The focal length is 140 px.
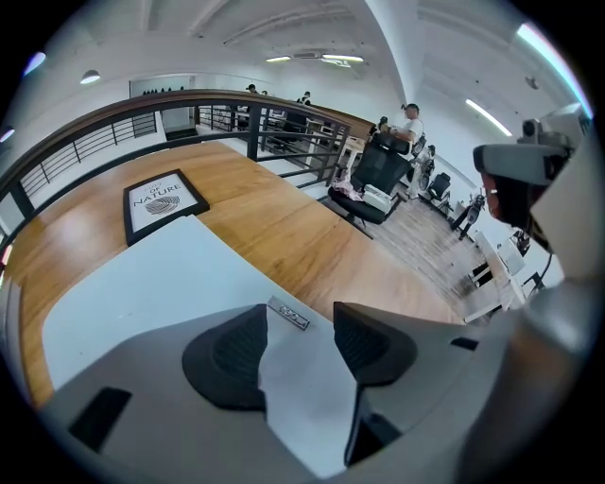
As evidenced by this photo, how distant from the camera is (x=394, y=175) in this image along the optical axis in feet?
4.047

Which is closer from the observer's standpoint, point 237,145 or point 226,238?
point 226,238

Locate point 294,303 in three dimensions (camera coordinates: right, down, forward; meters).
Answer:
(-0.005, 0.059, 0.119)

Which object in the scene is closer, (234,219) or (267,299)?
(267,299)

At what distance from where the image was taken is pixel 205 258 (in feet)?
0.402

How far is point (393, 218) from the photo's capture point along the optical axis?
2175 millimetres

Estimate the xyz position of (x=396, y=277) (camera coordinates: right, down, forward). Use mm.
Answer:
(190, 80, 246)

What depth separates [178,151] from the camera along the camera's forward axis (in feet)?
1.243

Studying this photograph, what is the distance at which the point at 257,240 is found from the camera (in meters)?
0.224

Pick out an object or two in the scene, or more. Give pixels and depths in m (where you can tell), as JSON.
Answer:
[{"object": "small grey label", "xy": [288, 315], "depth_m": 0.111}, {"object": "blue cover", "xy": [143, 285]}]

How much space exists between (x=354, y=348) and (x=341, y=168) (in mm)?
1260

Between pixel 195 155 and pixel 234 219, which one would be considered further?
pixel 195 155

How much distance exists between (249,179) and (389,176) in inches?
57.47

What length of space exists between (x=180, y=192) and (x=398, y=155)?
1745 millimetres

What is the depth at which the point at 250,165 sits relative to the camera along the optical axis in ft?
1.336

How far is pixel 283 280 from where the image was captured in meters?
0.189

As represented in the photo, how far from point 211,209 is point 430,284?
218.2cm

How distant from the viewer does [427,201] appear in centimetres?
367.9
